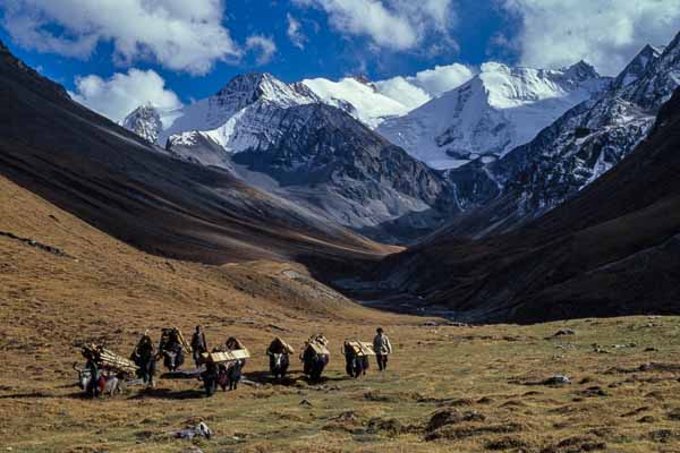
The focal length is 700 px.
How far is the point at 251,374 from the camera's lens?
3662 cm

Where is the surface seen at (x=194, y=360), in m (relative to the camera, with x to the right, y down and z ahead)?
(-8.42, 7.77, 40.44)

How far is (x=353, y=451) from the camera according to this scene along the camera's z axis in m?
19.2

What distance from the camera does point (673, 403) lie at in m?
22.2

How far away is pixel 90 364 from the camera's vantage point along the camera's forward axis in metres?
29.8

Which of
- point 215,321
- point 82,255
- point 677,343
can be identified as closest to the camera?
point 677,343

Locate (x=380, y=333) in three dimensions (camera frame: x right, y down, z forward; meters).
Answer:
(2.22, 5.92, 38.66)

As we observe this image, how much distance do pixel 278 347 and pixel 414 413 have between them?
38.0ft

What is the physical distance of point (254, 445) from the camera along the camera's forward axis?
796 inches

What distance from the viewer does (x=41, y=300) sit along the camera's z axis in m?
53.5

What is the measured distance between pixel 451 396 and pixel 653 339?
69.9ft

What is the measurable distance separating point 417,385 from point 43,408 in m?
15.6

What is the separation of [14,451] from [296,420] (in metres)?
9.02

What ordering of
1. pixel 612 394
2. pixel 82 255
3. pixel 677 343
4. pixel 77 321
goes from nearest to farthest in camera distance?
pixel 612 394 < pixel 677 343 < pixel 77 321 < pixel 82 255

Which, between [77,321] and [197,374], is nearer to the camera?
[197,374]

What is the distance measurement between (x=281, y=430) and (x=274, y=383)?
1157 centimetres

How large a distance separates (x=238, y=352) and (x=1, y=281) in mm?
33105

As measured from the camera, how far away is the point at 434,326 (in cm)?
7950

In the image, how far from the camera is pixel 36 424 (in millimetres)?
24625

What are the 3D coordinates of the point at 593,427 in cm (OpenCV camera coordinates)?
(717, 569, 1980)

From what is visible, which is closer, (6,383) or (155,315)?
(6,383)

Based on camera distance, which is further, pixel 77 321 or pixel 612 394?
pixel 77 321

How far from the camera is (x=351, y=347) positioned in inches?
1428
